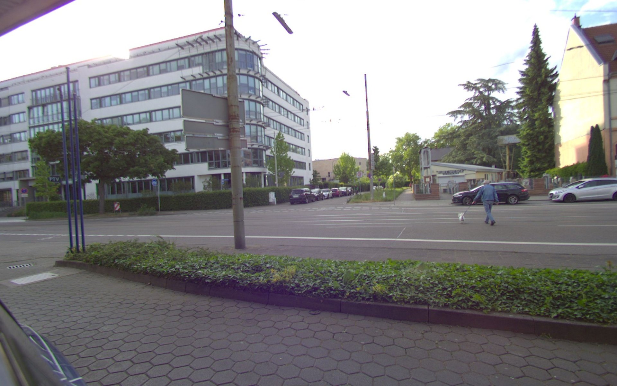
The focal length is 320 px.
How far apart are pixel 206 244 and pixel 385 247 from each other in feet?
19.7

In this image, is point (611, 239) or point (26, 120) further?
point (26, 120)

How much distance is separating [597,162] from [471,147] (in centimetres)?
4486

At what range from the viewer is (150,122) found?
44839 mm

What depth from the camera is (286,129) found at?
60.8 m

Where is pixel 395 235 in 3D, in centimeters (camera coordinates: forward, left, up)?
(1098, -315, -146)

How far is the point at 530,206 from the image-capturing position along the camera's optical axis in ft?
62.8

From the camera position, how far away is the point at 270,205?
113ft

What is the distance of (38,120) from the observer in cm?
5111

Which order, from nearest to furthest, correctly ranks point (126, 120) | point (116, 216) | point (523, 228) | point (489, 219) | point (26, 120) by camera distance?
point (523, 228) → point (489, 219) → point (116, 216) → point (126, 120) → point (26, 120)

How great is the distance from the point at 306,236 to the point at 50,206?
42288 mm

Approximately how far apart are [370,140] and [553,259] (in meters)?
25.1

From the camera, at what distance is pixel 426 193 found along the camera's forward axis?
2954 cm

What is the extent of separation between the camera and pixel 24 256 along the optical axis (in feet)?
34.1

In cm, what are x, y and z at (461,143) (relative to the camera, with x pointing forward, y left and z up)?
(7309, -3602, 1066)

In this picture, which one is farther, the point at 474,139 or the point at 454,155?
the point at 454,155

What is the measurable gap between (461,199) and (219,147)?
20.1 meters

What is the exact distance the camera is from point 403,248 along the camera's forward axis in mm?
8781

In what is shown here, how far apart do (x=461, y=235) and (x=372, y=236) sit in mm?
2759

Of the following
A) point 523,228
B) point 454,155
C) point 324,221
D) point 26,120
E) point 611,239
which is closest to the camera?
point 611,239

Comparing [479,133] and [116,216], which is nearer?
[116,216]

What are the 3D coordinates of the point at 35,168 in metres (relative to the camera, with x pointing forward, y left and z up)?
(51.38, 42.97, 3.66)

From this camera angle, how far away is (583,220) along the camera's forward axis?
1170cm
